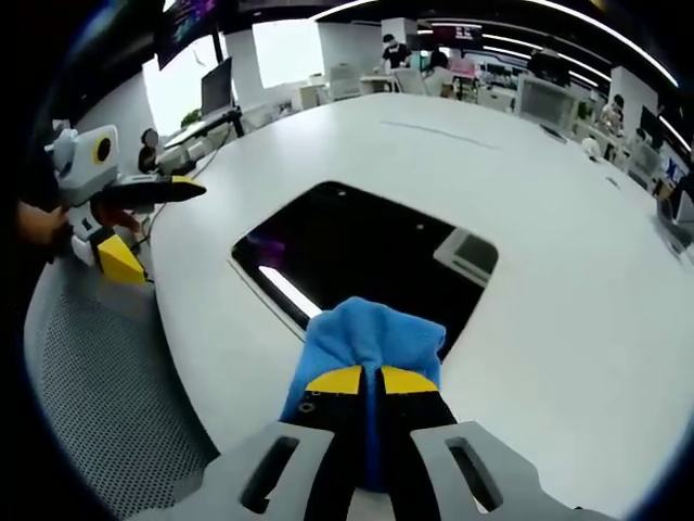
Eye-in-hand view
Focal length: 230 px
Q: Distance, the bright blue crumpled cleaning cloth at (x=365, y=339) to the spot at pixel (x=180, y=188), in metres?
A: 0.253 m
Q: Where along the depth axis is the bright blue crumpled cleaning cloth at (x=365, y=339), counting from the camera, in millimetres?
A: 123 mm
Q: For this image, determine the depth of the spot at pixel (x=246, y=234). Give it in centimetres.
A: 23.5 cm
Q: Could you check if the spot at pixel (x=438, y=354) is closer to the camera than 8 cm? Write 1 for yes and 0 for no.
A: 0
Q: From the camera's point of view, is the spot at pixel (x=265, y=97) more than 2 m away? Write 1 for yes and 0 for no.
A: 1
